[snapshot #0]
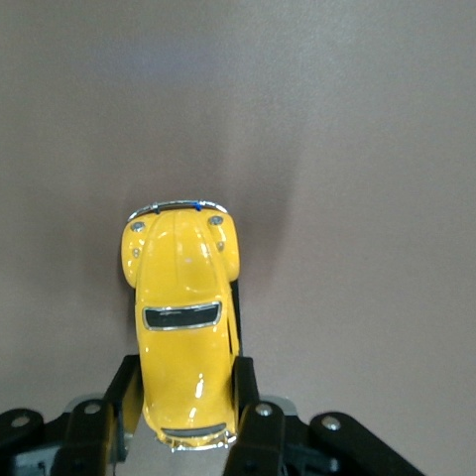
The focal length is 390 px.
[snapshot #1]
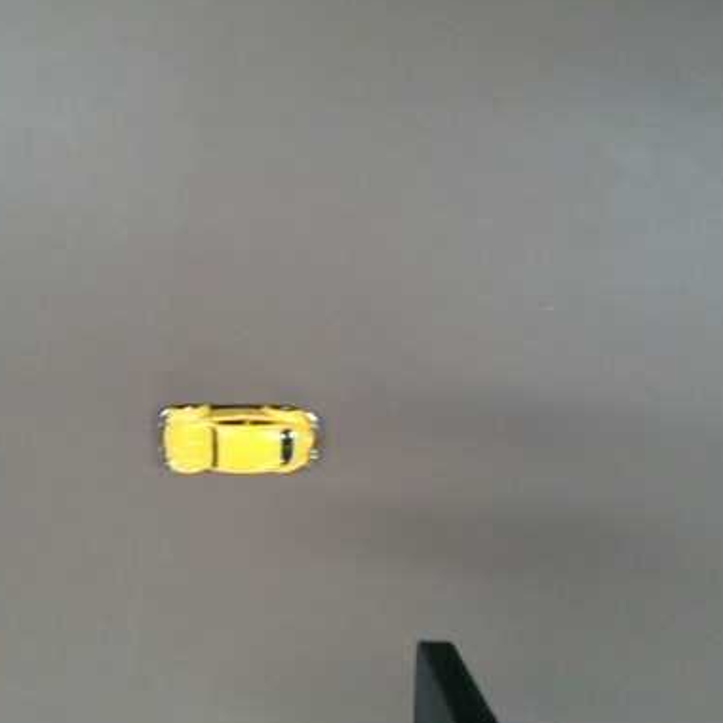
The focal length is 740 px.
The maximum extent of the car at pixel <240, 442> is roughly eleven centimetres.
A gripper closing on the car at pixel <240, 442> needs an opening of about five centimetres.
